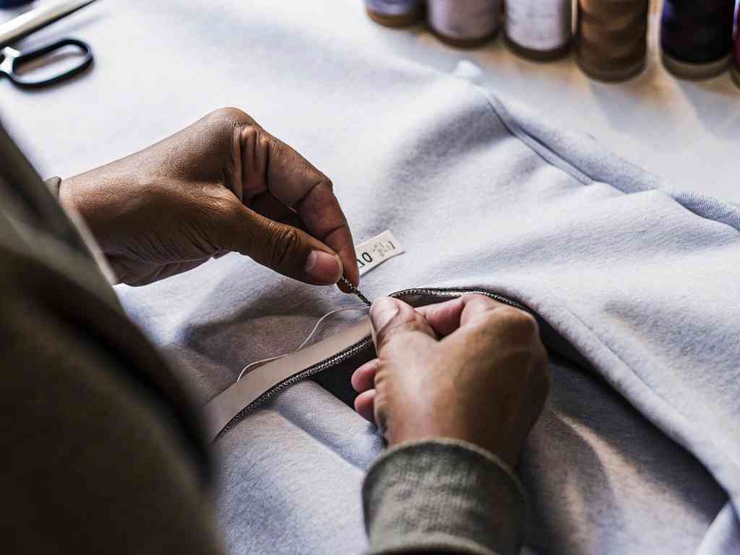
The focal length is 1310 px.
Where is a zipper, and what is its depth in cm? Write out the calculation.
Pixel: (365, 345)
Endpoints: (214, 438), (485, 289)
Apparent span = √((485 − 214)² + (438 − 289)²) = 309 px
True span ≈ 15.3 cm
Distance from the camera = focal length × true span / apparent span = 1310 × 15.3 / 309 = 64.9 cm
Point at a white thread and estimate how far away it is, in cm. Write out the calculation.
Pixel: (304, 340)
Endpoints: (235, 381), (363, 305)
Apparent span = √((363 − 235)² + (381 − 305)²) = 149 px
True span ≈ 7.6 cm
Distance from the camera = focal length × true span / apparent span = 1310 × 7.6 / 149 = 66.8 cm
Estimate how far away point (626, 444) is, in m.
0.596
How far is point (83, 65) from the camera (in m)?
0.872
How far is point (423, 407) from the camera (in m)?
0.555
